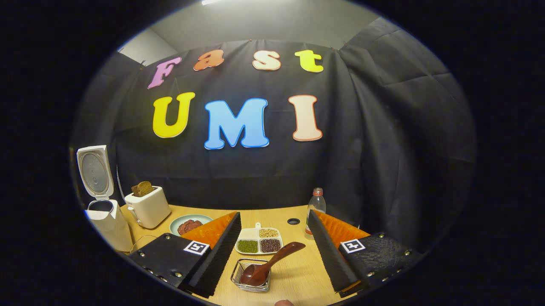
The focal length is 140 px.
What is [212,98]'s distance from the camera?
0.641 metres

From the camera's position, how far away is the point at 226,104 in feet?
2.125

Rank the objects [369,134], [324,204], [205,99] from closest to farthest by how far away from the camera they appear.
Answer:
[324,204] → [369,134] → [205,99]

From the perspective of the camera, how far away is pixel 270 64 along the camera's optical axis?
0.659m

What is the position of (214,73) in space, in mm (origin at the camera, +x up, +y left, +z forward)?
(568, 356, 633)

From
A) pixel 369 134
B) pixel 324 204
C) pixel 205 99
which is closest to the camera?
pixel 324 204

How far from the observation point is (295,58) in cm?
67.0

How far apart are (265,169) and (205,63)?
87.9 cm

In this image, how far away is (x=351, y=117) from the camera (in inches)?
25.45

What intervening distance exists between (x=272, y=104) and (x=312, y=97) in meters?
0.236

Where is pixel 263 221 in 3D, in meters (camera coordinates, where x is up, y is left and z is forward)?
(-0.320, 0.041, 0.520)

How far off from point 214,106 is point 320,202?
0.705 metres

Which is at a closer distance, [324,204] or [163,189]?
[324,204]

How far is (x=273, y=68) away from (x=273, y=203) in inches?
35.09

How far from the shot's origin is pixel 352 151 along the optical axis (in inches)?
25.44

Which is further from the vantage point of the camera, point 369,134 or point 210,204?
point 210,204

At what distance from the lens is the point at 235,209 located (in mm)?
671

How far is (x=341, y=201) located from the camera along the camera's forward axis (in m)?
0.651

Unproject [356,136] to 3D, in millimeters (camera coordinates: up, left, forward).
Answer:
(120, -459, 640)

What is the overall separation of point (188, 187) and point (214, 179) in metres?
0.188

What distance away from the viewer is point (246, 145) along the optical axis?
666mm

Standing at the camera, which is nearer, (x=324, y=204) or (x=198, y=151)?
(x=324, y=204)

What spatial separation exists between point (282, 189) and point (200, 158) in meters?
0.468
